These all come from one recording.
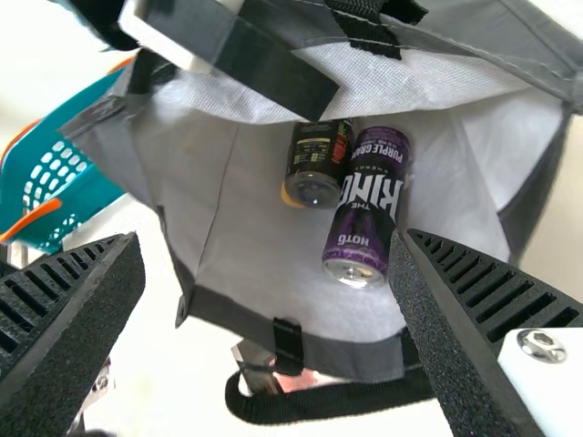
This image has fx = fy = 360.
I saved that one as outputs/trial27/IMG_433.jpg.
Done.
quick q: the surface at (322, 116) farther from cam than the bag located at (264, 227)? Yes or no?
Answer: no
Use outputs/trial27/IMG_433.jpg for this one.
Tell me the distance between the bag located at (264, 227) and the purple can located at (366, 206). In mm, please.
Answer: About 98 millimeters apart.
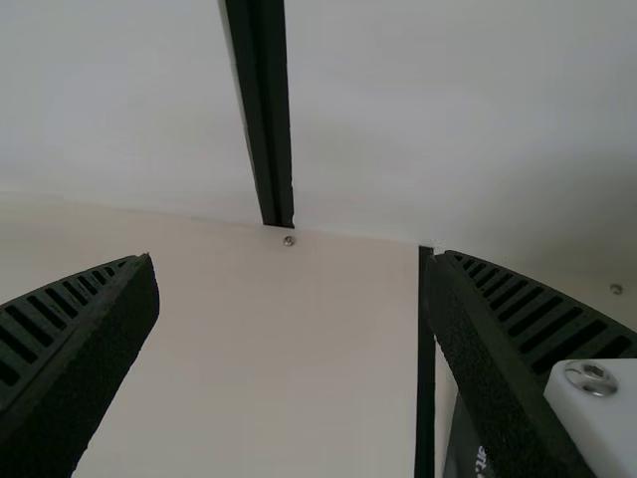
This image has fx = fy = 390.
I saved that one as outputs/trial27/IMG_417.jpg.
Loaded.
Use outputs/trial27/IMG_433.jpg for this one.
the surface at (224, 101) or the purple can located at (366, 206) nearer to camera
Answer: That's the surface at (224, 101).
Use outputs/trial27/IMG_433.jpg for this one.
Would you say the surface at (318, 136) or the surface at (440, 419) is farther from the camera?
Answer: The surface at (318, 136) is farther.
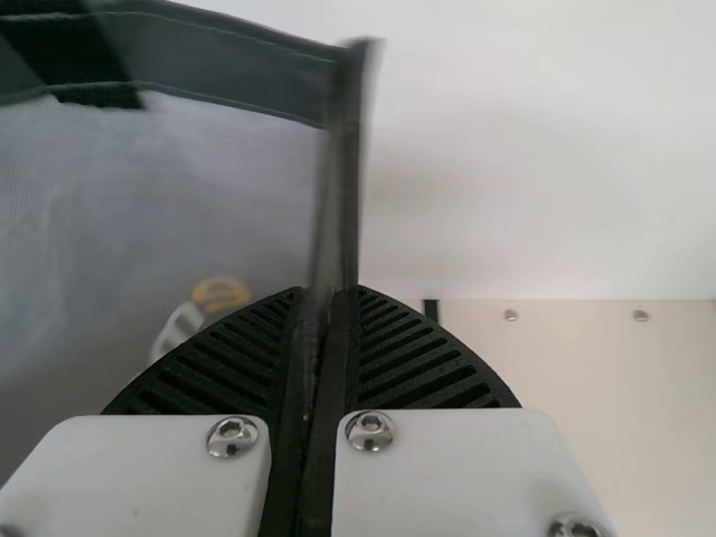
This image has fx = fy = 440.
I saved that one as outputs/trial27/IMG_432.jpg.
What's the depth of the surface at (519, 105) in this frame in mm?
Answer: I'd say 291 millimeters.
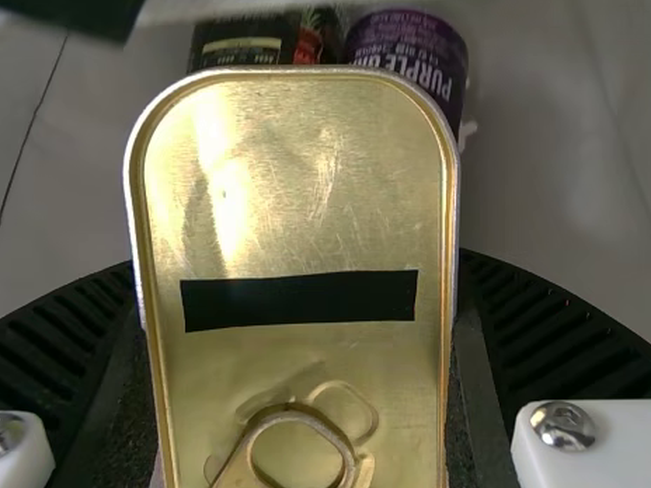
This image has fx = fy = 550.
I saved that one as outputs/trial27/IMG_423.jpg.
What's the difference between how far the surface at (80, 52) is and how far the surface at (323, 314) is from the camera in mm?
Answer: That's about 167 millimeters.
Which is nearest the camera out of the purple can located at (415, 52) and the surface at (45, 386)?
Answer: The surface at (45, 386), it seems.
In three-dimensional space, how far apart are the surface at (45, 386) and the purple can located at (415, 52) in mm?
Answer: 180 millimeters or so.
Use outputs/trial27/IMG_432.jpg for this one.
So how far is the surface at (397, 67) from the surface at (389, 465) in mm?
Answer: It comes to 260 millimeters.
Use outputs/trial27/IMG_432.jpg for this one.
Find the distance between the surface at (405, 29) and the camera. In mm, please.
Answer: That's 251 millimeters.
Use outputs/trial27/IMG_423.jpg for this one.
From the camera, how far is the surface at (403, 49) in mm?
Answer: About 214 millimeters from the camera.
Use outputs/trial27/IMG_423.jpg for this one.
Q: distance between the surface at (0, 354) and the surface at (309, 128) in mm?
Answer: About 58 millimeters.
